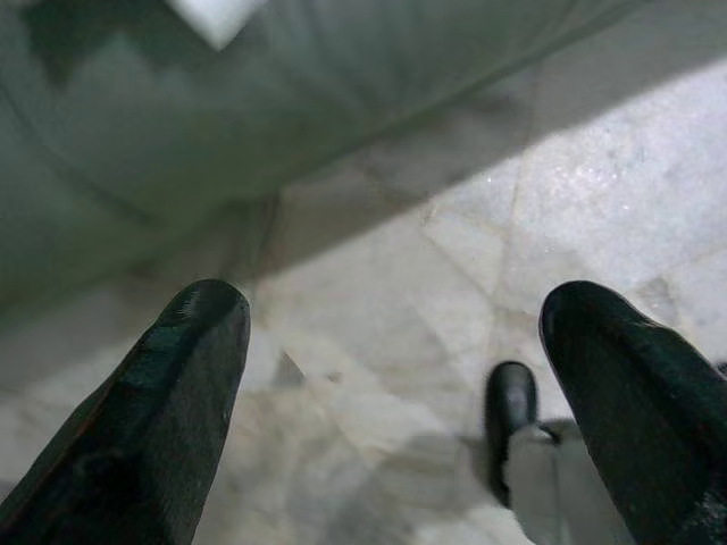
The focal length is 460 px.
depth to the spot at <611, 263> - 64 cm
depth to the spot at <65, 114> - 30 cm
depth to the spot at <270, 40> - 27 cm
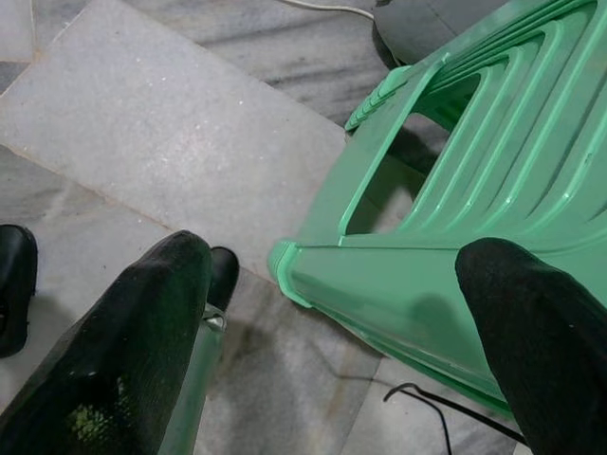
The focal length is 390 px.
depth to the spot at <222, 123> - 65 cm
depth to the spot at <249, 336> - 65 cm
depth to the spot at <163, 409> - 7 cm
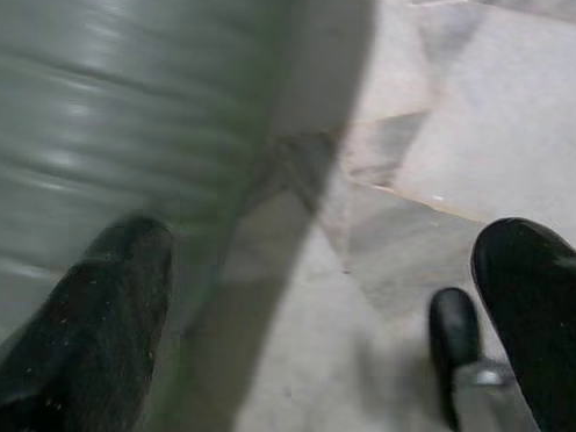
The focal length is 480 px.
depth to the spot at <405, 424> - 68 cm
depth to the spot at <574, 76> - 64 cm
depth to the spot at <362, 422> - 70 cm
